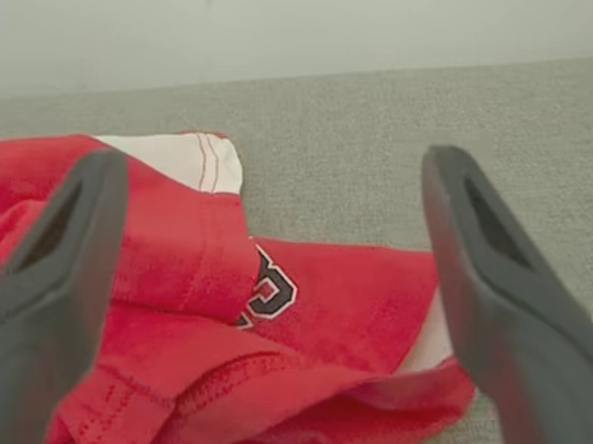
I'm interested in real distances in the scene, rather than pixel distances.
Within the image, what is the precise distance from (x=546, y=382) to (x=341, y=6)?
0.491 meters

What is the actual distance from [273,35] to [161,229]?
362mm

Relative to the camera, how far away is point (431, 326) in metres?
0.218

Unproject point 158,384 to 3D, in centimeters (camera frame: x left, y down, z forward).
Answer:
(3.4, 3.9, 19.4)

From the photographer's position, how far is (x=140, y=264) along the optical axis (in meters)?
0.211

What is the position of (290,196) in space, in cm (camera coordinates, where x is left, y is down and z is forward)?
(0.2, -1.1, 30.4)

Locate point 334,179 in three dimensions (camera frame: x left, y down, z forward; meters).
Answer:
(-0.016, -0.018, 0.313)

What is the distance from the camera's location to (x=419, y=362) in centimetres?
21.8

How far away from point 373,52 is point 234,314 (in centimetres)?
37.9

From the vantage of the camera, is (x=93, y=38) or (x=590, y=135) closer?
(x=590, y=135)

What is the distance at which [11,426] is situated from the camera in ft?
0.247

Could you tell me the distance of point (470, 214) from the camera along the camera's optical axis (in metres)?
0.093

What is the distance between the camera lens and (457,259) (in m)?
0.092

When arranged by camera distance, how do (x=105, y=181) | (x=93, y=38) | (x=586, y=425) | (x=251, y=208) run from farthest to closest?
(x=93, y=38), (x=251, y=208), (x=105, y=181), (x=586, y=425)

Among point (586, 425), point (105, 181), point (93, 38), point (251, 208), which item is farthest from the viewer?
point (93, 38)

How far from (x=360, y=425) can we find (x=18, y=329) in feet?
0.439

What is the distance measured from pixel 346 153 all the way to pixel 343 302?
11.0 centimetres

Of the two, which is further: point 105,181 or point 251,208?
point 251,208

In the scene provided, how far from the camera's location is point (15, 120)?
1.290 feet

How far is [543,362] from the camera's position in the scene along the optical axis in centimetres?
7.7

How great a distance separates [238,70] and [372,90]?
0.677 ft

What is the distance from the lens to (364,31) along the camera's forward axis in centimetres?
54.6
